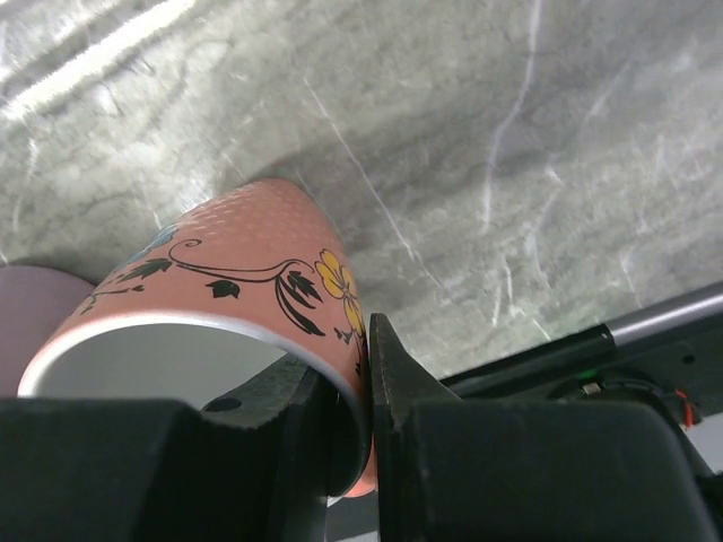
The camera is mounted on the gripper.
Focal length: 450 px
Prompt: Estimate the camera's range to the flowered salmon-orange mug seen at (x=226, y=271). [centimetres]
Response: 10.0 cm

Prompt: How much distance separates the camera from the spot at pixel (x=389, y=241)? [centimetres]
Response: 19.8 cm

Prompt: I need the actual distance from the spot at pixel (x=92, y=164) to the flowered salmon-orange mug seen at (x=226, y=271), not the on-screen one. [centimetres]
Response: 11.8 cm

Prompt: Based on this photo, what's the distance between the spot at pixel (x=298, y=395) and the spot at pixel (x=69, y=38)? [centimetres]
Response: 15.5 cm

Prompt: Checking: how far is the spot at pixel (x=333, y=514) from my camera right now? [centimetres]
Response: 30.8 cm

